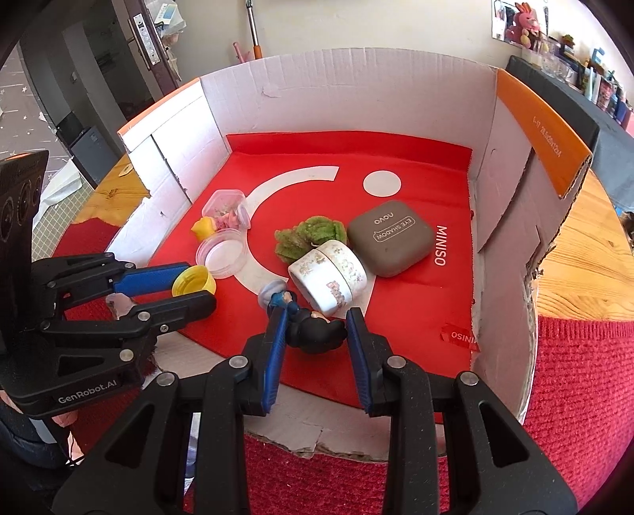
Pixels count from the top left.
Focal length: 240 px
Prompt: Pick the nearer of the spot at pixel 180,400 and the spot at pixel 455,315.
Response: spot at pixel 180,400

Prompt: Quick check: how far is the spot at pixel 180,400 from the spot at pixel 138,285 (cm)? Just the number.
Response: 10.8

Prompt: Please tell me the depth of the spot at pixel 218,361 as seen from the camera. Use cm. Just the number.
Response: 12.6

